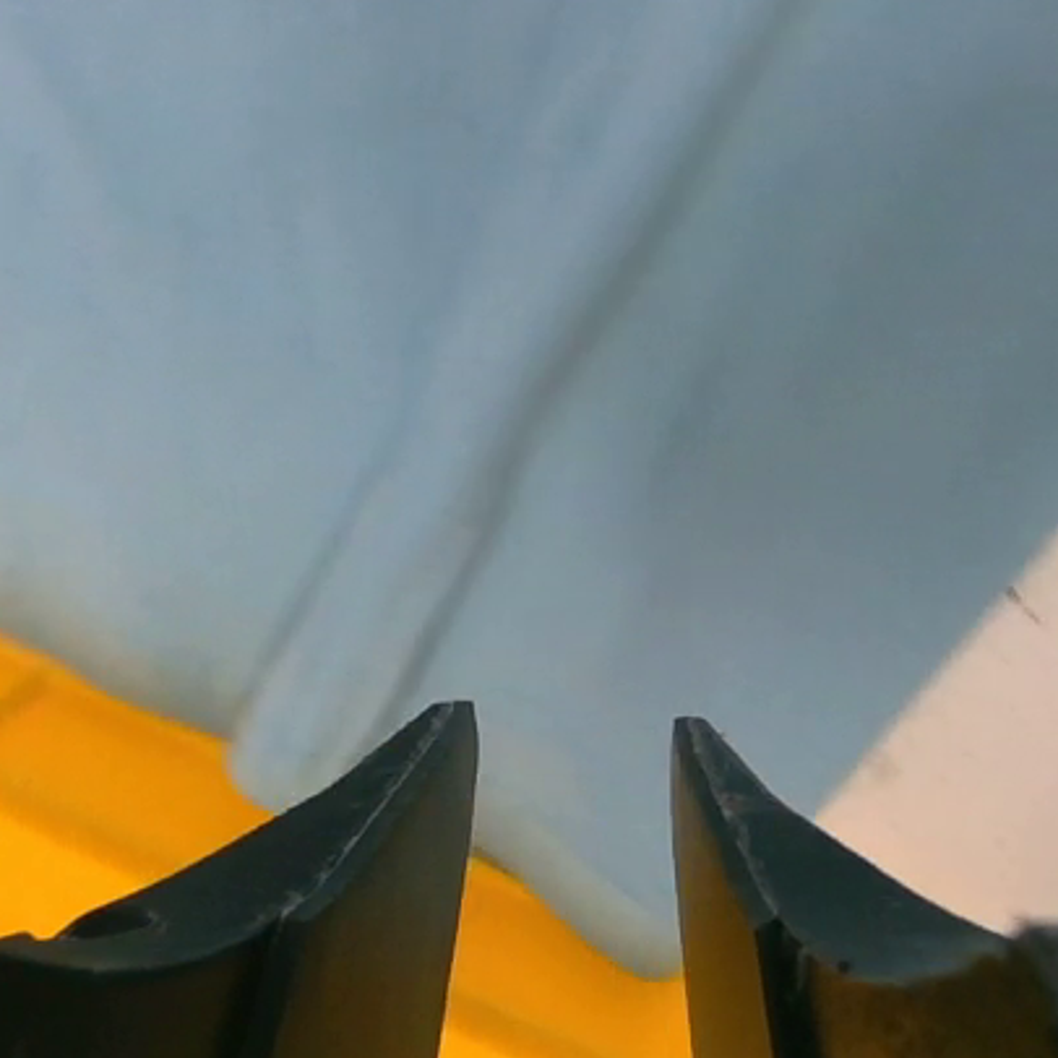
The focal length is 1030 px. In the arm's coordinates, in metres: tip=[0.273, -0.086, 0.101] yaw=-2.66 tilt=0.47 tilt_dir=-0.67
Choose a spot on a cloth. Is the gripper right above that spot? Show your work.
Cloth: at (592, 360)
Spot straight below the gripper: (667, 518)
Offset right in the image ≈ -0.017 m
Offset up in the image ≈ 0.035 m
Image right, in the arm's axes = (cos(yaw), sin(yaw)) = (cos(-2.66), sin(-2.66)) = (-0.886, -0.463)
Image up, in the arm's axes = (-sin(yaw), cos(yaw)) = (0.463, -0.886)
Move = offset right × image right + offset up × image up = -0.017 × (-0.886, -0.463) + 0.035 × (0.463, -0.886) = (0.031, -0.023) m
Target = tip + move = (0.273, -0.086) + (0.031, -0.023) = (0.304, -0.109) m
Distance to move = √(0.031² + (-0.023)²) = 0.039 m
Lined up (within 0.02 m)? 0.039 ≥ 0.02, so no
